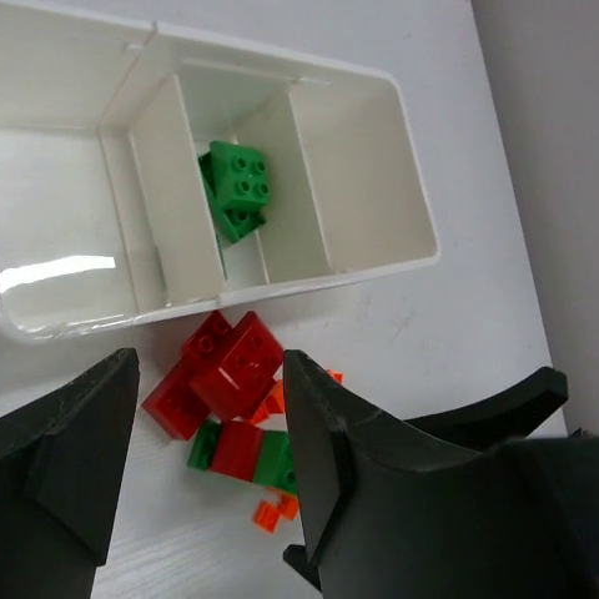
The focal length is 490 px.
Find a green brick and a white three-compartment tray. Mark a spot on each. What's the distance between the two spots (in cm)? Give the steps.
Green brick: pixel (240, 186), depth: about 31.7 cm
White three-compartment tray: pixel (87, 112), depth: about 28.7 cm
Offset across the image: about 9.7 cm
Depth offset = 31.7 - 28.7 = 3.0 cm
Straight-line distance = sqrt(offset across the image^2 + depth offset^2) = sqrt(9.7^2 + 3.0^2) = 10.2 cm
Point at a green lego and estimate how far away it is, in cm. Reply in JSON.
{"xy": [276, 462], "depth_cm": 26.8}
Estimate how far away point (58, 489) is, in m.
0.08
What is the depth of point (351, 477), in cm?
7.3
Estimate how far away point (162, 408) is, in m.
0.28
